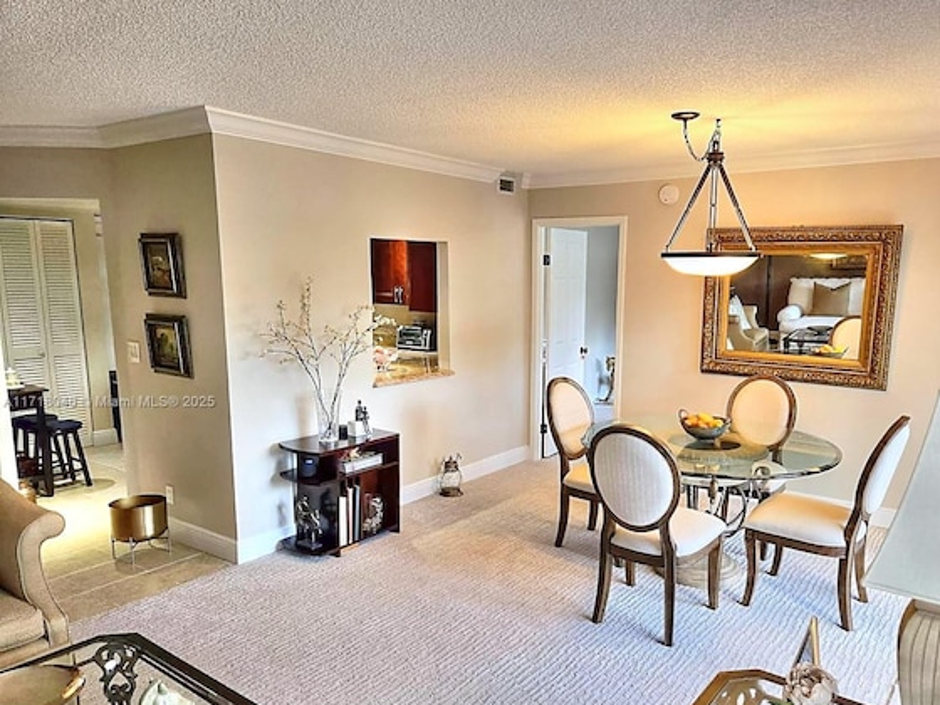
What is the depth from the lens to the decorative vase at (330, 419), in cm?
432.0
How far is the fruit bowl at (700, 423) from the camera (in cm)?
383.8
